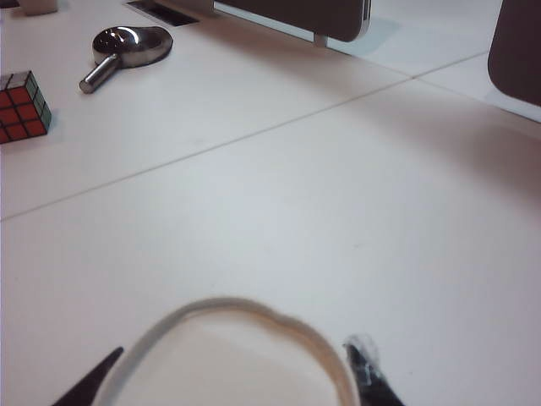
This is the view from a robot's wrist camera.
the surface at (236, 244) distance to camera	11 in
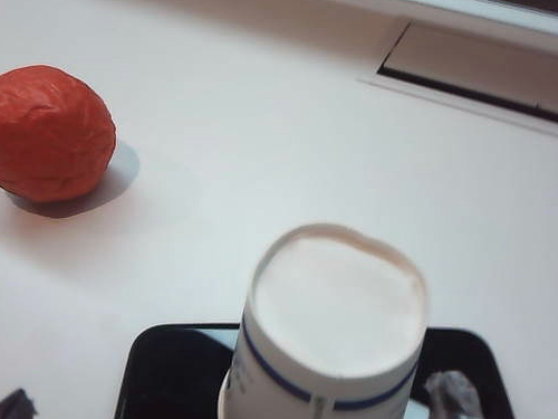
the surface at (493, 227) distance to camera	12 in
